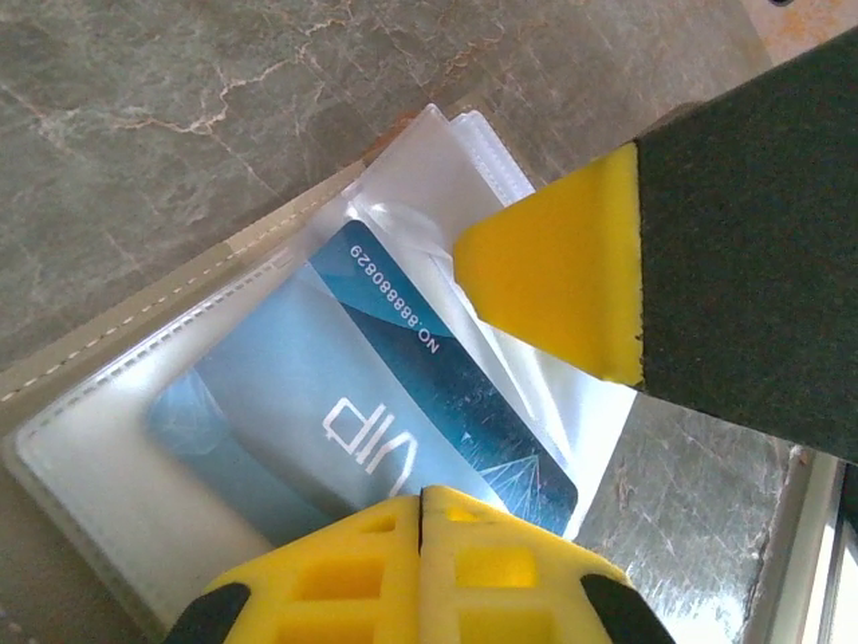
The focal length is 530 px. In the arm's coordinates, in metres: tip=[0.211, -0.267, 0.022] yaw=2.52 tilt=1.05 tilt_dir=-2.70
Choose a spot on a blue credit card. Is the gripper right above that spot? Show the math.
Blue credit card: pixel (341, 401)
Spot straight below the gripper: (383, 522)
Offset right in the image ≈ -0.017 m
Offset up in the image ≈ 0.019 m
Image right, in the arm's axes = (cos(yaw), sin(yaw)) = (cos(2.52), sin(2.52)) = (-0.813, 0.582)
Image up, in the arm's axes = (-sin(yaw), cos(yaw)) = (-0.582, -0.813)
Move = offset right * image right + offset up * image up = -0.017 * (-0.813, 0.582) + 0.019 * (-0.582, -0.813) = (0.003, -0.025) m
Goal = tip + move = (0.211, -0.267) + (0.003, -0.025) = (0.214, -0.292) m
Length of the move = sqrt(0.003^2 + (-0.025)^2) = 0.025 m
Lined up (within 0.02 m)? 0.025 >= 0.02, so no
